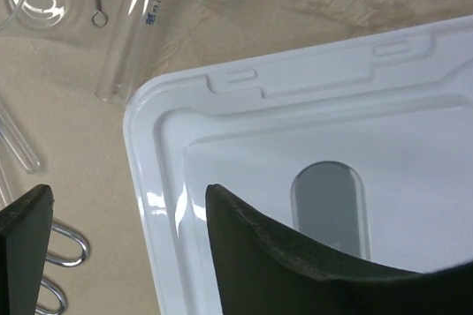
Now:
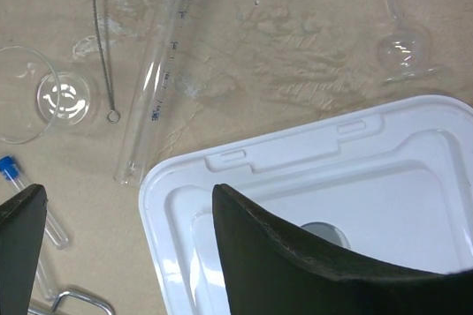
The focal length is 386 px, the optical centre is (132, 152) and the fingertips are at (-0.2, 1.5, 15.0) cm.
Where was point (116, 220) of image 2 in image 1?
[96, 144]
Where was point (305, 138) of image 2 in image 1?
[332, 60]
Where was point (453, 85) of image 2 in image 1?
out of view
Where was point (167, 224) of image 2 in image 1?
[155, 152]
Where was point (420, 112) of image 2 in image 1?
out of view
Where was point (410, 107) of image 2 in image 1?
out of view
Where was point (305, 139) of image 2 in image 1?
[331, 61]
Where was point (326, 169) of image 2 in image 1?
[351, 100]
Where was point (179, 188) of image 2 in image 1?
[172, 110]
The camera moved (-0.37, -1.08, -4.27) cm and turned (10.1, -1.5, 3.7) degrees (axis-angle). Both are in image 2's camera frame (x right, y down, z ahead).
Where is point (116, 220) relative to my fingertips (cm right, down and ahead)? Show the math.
Match in image 1: (96, 144)
Lens distortion: small
Corrected for the turn = (96, 144) rotated by (-10.1, 1.5, -3.7) degrees = (108, 214)
Parallax in x = 108 - 116 = -8 px, too small to triangulate
Depth ≈ 29.0 cm
Right of the camera = (x - centre x) · depth / focal length = (116 - 132) · 29.0 / 386 = -1.2 cm
Down from the camera = (y - centre y) · depth / focal length = (220 - 152) · 29.0 / 386 = 5.1 cm
Offset = (right, down, depth) - fingertips = (-1.2, 5.1, 29.0) - (-0.2, 1.5, 15.0) = (-1.0, 3.6, 14.0) cm
Between the fingers? no
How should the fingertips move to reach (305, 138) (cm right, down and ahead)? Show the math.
Match in image 1: (332, 60)
Lens distortion: small
Corrected for the turn = (332, 60) rotated by (-10.1, 1.5, -3.7) degrees = (335, 116)
Parallax in x = 335 - 305 = 30 px
Pixels from centre = 335 - 132 = 203 px
Depth = (focal length · move right - pixels from centre · move ahead) / parallax = (386 · (-0.37) - 203 · (-4.27)) / 30 = (-142.82 - (-866.81)) / 30 = 723.99 / 30 = 24.1 cm
Right of the camera = (x - centre x) · depth / focal length = (305 - 132) · 24.1 / 386 = 10.8 cm
Down from the camera = (y - centre y) · depth / focal length = (138 - 152) · 24.1 / 386 = -0.9 cm
Offset = (right, down, depth) - fingertips = (10.8, -0.9, 24.1) - (-0.2, 1.5, 15.0) = (11.0, -2.4, 9.1) cm
Between the fingers? no
